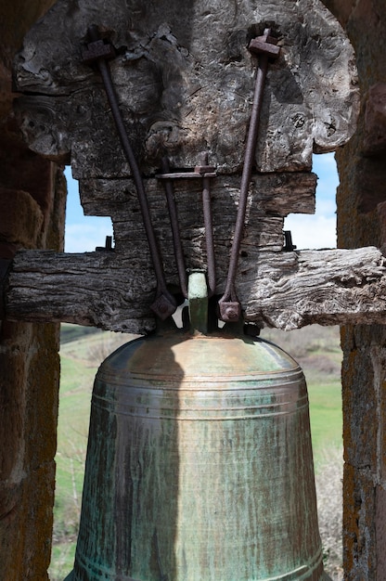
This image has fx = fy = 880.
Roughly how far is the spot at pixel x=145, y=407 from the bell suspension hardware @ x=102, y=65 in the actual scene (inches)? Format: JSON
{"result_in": 37.8}

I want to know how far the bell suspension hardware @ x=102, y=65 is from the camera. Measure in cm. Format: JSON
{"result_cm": 247.0}

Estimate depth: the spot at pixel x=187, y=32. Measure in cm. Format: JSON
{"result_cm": 248.8}

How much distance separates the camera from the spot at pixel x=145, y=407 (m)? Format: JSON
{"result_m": 2.375}

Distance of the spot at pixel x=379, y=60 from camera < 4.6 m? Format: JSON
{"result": true}

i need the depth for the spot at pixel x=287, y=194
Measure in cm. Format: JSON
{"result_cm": 248.6}

